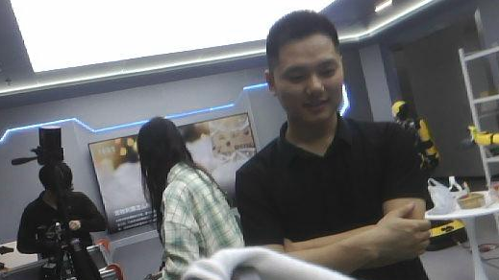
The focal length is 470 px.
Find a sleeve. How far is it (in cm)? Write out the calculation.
Location: (261, 222)
Opposite edges: (239, 209), (273, 202)
Apparent size = sqrt((273 - 239)^2 + (209 - 202)^2) = 35 px
Physical size ≈ 8.2 cm
Depth = focal length * physical size / apparent size = 470 * 8.2 / 35 = 110.1 cm
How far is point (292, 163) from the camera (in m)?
1.039
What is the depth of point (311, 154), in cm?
103.0
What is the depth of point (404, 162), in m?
1.025
